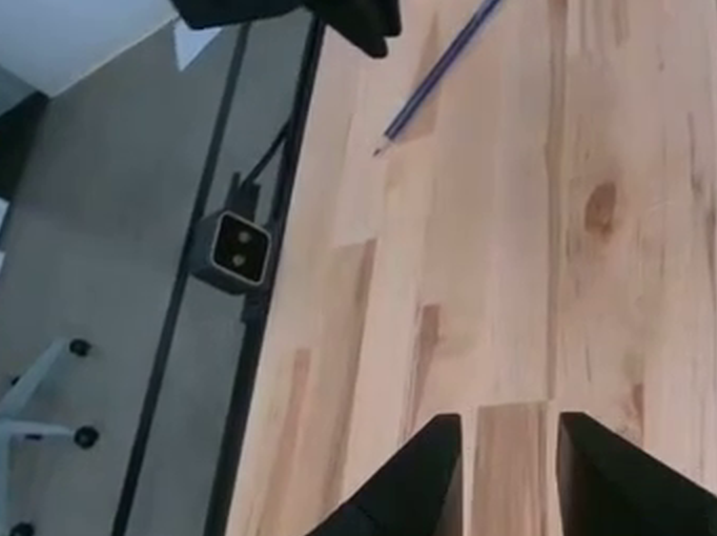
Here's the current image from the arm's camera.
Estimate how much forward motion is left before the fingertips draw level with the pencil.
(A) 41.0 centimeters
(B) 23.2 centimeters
A
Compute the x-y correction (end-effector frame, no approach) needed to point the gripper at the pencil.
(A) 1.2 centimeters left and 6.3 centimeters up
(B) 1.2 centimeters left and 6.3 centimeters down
A
